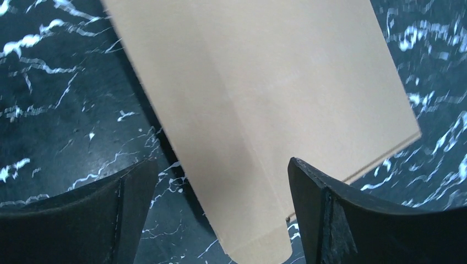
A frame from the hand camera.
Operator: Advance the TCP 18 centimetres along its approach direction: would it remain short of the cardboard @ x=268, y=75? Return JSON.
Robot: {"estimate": false}
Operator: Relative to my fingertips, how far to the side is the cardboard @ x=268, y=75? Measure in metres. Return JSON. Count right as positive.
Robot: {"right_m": 0.039}
